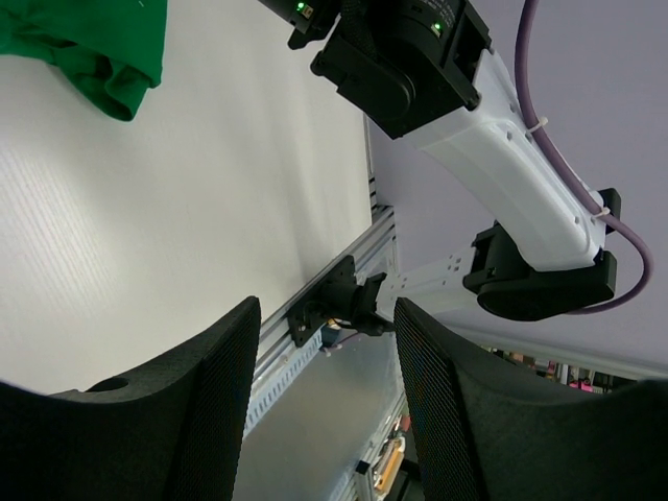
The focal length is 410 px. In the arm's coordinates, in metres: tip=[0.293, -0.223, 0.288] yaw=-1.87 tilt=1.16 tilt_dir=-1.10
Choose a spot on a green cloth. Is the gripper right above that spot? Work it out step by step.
Green cloth: at (105, 44)
Going straight down, the gripper lands: left of the image
Offset right in the image ≈ 0.080 m
Offset up in the image ≈ 0.146 m
Image right, in the arm's axes = (cos(yaw), sin(yaw)) = (cos(-1.87), sin(-1.87)) = (-0.295, -0.956)
Image up, in the arm's axes = (-sin(yaw), cos(yaw)) = (0.956, -0.295)
Move = offset right · image right + offset up · image up = 0.080 · (-0.295, -0.956) + 0.146 · (0.956, -0.295) = (0.116, -0.120) m
New position = tip + move = (0.293, -0.223) + (0.116, -0.120) = (0.409, -0.343) m
Length of the move = √(0.116² + (-0.120)²) = 0.167 m
Lined up (within 0.02 m)? 0.167 ≥ 0.02, so no
